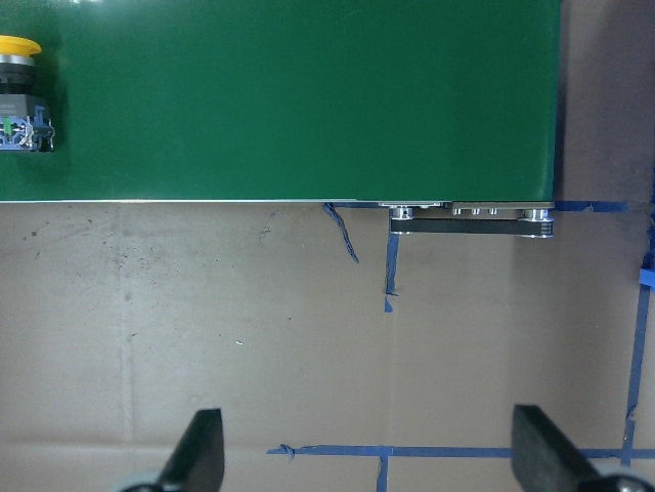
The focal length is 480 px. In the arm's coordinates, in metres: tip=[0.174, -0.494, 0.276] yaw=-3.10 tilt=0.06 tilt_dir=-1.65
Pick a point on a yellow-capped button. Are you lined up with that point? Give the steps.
Yellow-capped button: pixel (12, 45)
Spot straight below the gripper: (341, 291)
Offset right in the image ≈ -0.229 m
Offset up in the image ≈ 0.194 m
Image right, in the arm's axes = (cos(yaw), sin(yaw)) = (cos(-3.10), sin(-3.10)) = (-0.999, -0.042)
Image up, in the arm's axes = (-sin(yaw), cos(yaw)) = (0.042, -0.999)
Move = offset right · image right + offset up · image up = -0.229 · (-0.999, -0.042) + 0.194 · (0.042, -0.999) = (0.237, -0.184) m
New position = tip + move = (0.174, -0.494) + (0.237, -0.184) = (0.411, -0.678) m
Length of the move = √(0.237² + (-0.184)²) = 0.300 m
Lined up (within 0.02 m)? 0.300 ≥ 0.02, so no
